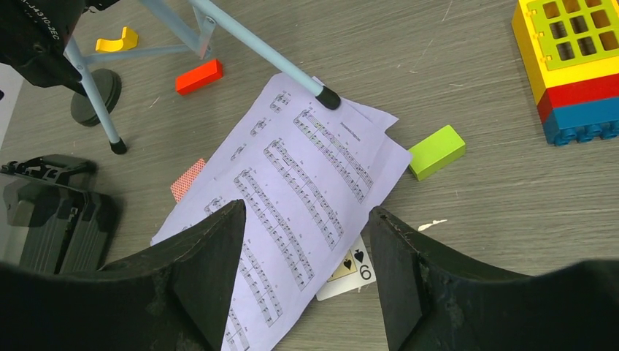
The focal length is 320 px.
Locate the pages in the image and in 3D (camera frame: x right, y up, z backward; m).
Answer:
(306, 168), at (-0.005, 0.008, -0.334)

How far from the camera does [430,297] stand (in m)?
0.075

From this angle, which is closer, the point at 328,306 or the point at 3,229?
the point at 328,306

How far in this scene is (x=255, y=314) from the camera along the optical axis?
325 millimetres

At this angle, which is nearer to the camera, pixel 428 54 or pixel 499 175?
pixel 499 175

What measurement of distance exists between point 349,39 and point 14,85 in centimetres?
78.4

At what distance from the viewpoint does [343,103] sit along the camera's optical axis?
0.344 m

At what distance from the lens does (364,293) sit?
0.297 m

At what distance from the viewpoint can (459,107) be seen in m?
0.314

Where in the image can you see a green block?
[436, 151]

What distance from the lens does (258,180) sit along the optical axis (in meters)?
0.358

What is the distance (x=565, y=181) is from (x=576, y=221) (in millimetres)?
33

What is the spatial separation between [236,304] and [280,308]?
58 mm

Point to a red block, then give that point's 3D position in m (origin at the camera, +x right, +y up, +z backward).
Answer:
(198, 77), at (-0.163, 0.144, -0.457)

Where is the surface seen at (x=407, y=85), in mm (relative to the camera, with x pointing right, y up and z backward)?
(105, 99, -342)

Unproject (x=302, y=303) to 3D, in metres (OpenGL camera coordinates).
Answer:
(-0.008, -0.118, -0.293)

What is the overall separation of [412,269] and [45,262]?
0.446m

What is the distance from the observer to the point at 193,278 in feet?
0.284

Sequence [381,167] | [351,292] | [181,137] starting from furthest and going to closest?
1. [181,137]
2. [351,292]
3. [381,167]

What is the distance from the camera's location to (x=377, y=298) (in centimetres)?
29.1
